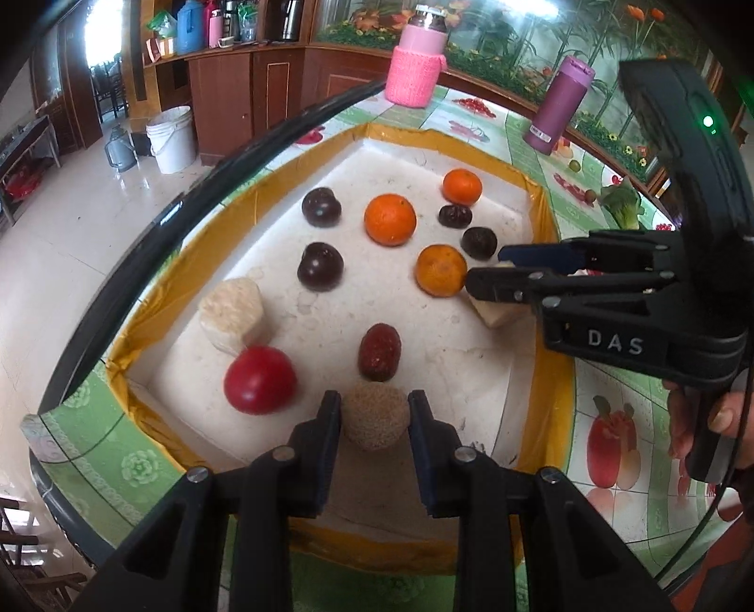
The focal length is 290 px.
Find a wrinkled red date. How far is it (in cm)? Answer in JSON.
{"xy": [380, 350], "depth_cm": 13.4}
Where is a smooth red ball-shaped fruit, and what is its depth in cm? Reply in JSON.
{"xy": [259, 386], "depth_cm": 10.6}
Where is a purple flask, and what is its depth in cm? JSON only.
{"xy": [558, 108], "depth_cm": 31.5}
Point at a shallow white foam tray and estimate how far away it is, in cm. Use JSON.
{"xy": [424, 154], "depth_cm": 23.9}
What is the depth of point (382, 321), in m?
0.160
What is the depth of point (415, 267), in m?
0.169
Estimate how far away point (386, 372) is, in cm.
13.3
